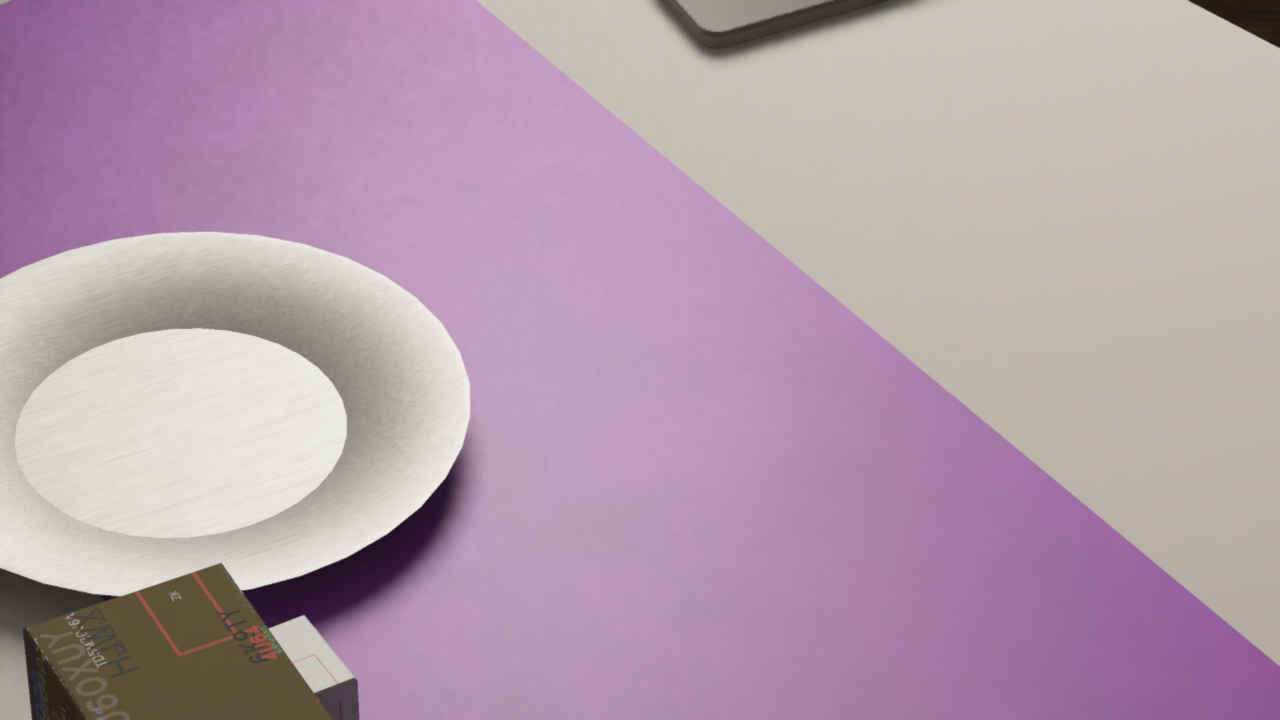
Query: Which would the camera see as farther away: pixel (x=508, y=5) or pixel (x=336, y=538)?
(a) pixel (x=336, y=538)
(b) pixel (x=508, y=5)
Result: b
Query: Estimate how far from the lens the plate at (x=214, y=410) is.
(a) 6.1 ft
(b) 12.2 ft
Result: a
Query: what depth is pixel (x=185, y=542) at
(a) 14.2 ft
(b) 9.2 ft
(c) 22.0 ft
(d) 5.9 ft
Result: d
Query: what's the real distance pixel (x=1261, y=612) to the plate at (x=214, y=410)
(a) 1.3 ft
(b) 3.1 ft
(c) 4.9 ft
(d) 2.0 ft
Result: a
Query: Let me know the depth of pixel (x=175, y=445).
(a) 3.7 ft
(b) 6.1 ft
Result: b
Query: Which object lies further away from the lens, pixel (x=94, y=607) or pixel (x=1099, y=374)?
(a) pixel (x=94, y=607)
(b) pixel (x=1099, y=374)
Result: b
